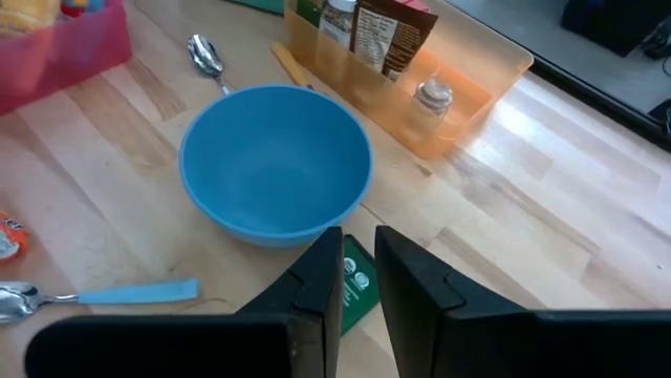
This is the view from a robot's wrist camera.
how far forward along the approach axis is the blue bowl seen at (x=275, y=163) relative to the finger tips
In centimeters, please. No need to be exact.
Roughly 22 cm.

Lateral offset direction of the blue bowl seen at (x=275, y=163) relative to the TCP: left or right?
The answer is left.

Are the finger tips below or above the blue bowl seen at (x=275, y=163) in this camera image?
The finger tips appear below the blue bowl seen at (x=275, y=163) in the camera image.

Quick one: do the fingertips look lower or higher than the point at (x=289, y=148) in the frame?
The fingertips are lower in the frame.

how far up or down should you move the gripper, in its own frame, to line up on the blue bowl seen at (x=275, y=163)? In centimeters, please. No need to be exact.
Shift 4 cm down.

